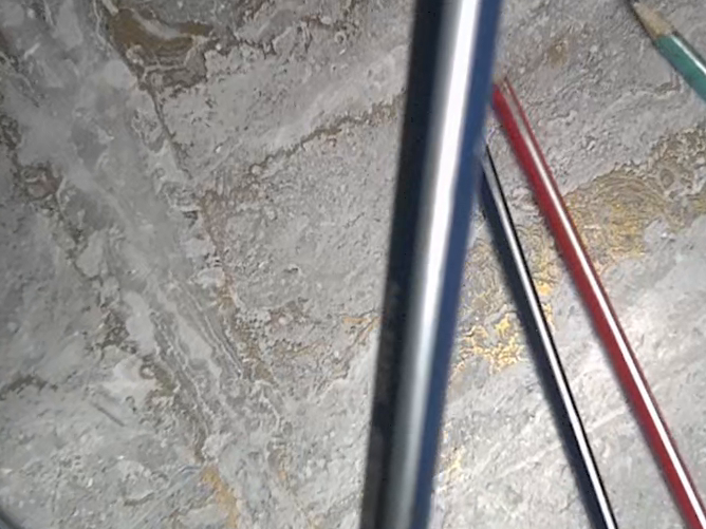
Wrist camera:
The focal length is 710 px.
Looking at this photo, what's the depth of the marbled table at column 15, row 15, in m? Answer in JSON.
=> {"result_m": 0.204}
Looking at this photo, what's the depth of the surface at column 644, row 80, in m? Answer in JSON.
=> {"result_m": 0.226}
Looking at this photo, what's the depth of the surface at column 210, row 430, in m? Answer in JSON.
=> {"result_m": 0.212}
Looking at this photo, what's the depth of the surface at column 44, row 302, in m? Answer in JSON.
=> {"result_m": 0.206}
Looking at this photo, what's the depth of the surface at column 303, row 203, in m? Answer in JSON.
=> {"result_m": 0.214}
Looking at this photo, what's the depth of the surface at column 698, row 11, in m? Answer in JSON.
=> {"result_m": 0.228}
